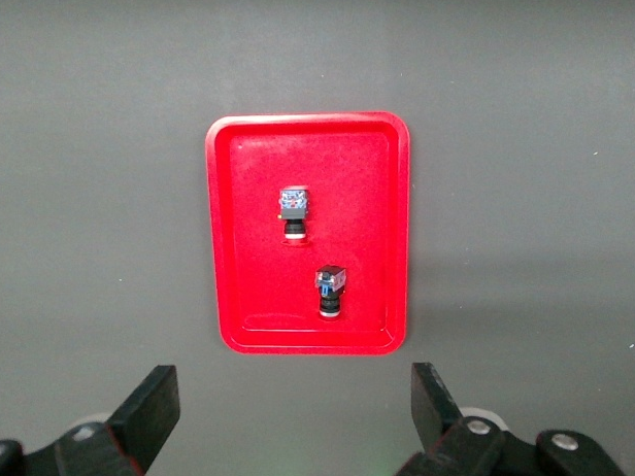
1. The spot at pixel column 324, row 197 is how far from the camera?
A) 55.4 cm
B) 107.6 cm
A
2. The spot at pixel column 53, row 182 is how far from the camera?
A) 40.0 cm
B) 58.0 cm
B
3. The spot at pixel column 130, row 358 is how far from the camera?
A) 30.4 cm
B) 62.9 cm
B
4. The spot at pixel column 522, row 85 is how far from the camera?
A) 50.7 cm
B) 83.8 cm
A
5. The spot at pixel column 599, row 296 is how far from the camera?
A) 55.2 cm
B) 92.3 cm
A
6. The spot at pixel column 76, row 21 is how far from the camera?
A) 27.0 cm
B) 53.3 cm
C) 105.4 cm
B
